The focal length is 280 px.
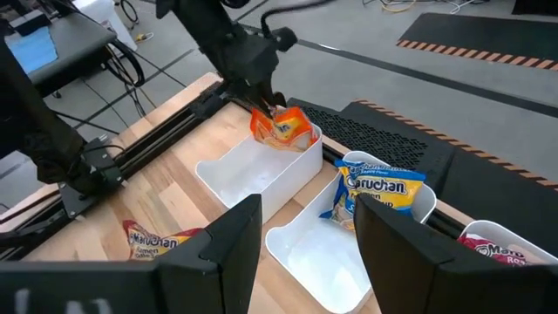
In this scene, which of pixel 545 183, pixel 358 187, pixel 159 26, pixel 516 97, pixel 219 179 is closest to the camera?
pixel 358 187

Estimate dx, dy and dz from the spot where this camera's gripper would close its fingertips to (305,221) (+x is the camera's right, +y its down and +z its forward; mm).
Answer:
(24, 77, 312)

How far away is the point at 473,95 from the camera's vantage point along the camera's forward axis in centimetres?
162.6

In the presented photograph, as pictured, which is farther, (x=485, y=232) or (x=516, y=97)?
(x=516, y=97)

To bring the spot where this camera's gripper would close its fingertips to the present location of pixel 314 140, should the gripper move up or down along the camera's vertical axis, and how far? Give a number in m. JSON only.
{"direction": "up", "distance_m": 0.049}

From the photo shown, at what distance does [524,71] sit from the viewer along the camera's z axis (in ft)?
5.420

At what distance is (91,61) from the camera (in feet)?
2.872

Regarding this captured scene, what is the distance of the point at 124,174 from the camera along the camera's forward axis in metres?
0.620

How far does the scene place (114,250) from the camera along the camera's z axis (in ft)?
1.680

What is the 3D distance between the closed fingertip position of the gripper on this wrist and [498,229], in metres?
0.295

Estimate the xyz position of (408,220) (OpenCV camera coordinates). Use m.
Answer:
(0.036, 0.018, 0.080)

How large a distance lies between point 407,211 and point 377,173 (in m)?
0.060

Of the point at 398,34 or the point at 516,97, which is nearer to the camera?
the point at 516,97

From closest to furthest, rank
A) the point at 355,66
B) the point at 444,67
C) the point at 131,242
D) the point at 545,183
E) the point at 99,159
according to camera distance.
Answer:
the point at 131,242 < the point at 99,159 < the point at 545,183 < the point at 444,67 < the point at 355,66

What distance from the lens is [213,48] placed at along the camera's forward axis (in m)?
0.367

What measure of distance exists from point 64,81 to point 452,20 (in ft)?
8.307

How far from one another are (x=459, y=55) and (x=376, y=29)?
723mm

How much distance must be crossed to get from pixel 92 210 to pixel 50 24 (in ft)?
3.078

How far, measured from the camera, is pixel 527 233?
1.030 metres

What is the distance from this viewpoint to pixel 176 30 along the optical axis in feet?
10.260

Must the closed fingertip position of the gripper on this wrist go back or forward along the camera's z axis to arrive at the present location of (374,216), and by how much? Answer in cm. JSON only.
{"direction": "back", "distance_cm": 2.5}

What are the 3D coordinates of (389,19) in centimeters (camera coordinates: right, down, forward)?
(91.1, -118.5, 236.7)

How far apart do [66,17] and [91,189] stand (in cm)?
90.5

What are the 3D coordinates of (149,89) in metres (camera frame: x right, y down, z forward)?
(-1.191, -0.616, 2.482)

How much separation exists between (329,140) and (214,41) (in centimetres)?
27.8

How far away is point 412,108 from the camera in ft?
5.494

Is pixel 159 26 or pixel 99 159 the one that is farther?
pixel 159 26
